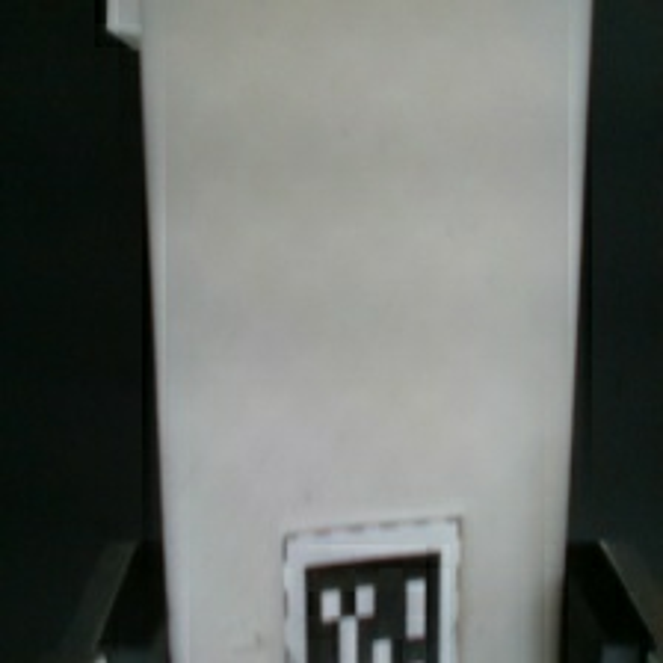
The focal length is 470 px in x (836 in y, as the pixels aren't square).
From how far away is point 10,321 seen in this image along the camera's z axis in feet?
0.68
